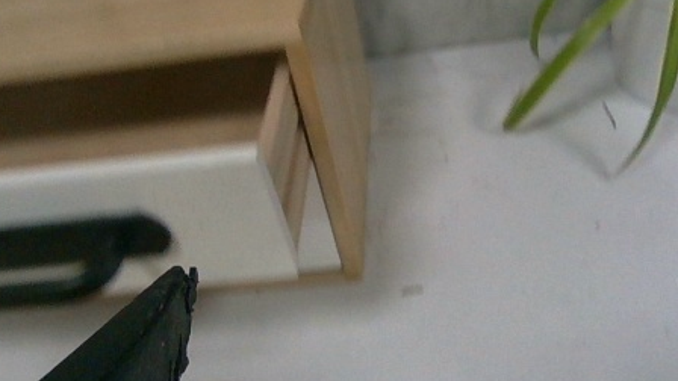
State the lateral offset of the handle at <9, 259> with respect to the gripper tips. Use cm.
left by 17.2 centimeters

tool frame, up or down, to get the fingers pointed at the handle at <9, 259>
down

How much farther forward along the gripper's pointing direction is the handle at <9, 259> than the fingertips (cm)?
13.3 centimeters

